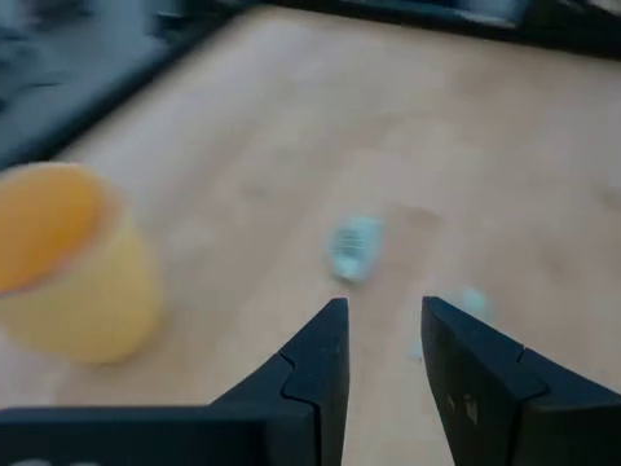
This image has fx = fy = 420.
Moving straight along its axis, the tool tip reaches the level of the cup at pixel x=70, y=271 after 2.7 inches.
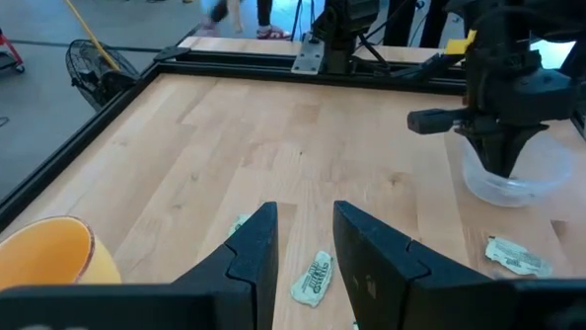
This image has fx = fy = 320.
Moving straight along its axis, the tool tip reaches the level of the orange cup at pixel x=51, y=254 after 5.1 inches.
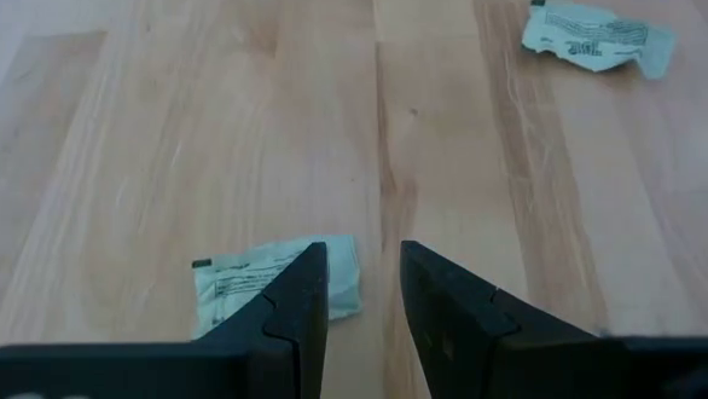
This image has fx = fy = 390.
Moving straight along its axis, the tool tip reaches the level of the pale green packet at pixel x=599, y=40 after 3.1 inches.
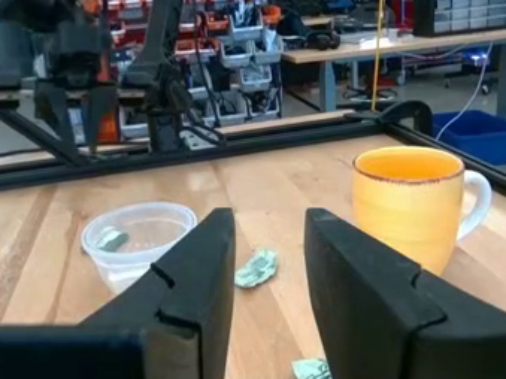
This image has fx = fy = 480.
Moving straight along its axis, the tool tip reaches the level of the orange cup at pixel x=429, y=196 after 9.1 inches.
